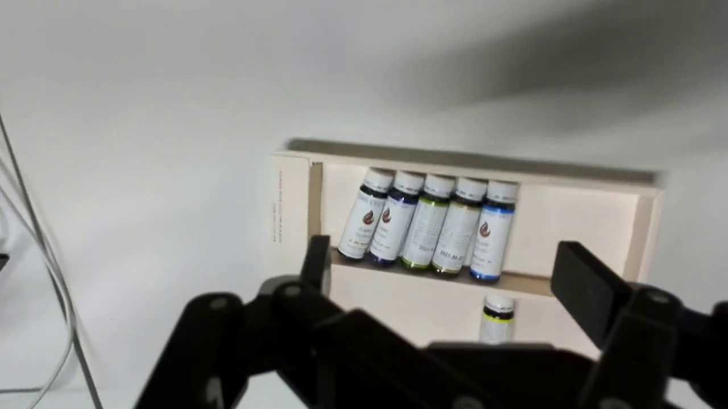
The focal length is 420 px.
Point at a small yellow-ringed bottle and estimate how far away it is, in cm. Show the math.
Position in the image: (497, 321)
Edges: (481, 317), (513, 322)
Size in the image = √((513 - 481)² + (322 - 317)²) = 32 px
Real size ≈ 2.5 cm
Depth = focal length × real size / size in the image = 420 × 2.5 / 32 = 32.8 cm
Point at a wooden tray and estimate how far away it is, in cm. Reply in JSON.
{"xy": [579, 221], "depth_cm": 31.7}
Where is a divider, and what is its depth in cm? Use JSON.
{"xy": [532, 284], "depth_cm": 33.0}
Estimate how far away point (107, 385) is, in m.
0.48
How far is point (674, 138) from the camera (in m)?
0.29
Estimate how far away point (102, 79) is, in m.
0.39
